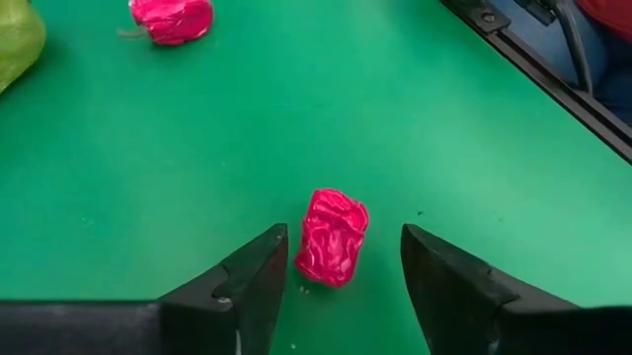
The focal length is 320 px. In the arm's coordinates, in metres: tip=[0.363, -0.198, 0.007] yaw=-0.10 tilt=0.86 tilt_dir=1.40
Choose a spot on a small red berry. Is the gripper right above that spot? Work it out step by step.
Small red berry: at (332, 237)
Spot straight below the gripper: (348, 236)
Gap right in the image ≈ -0.006 m
Gap up in the image ≈ -0.002 m
Image right, in the arm's axes = (cos(yaw), sin(yaw)) = (cos(-0.10), sin(-0.10)) = (0.995, -0.100)
Image up, in the arm's axes = (-sin(yaw), cos(yaw)) = (0.100, 0.995)
Move = gap right × image right + gap up × image up = -0.006 × (0.995, -0.100) + (-0.002) × (0.100, 0.995) = (-0.006, -0.001) m
Target = tip + move = (0.363, -0.198) + (-0.006, -0.001) = (0.357, -0.199) m
Length of the move = √((-0.006)² + (-0.001)²) = 0.006 m
Lined up (within 0.02 m)? 0.006 < 0.02, so yes
